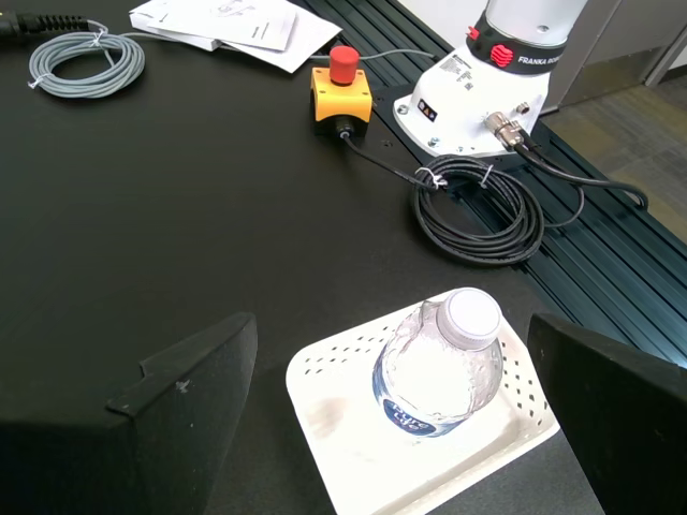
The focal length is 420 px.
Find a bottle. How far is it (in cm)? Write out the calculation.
Position in the image: (440, 365)
Edge pixels: (405, 320), (485, 405)
Size in pixels = √((485 − 405)² + (405 − 320)²) = 117 px
Physical size ≈ 6.1 cm
Distance = focal length × physical size / size in pixels = 420 × 6.1 / 117 = 21.9 cm
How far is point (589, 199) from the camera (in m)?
0.57
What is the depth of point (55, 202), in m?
0.43
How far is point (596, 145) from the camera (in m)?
2.18
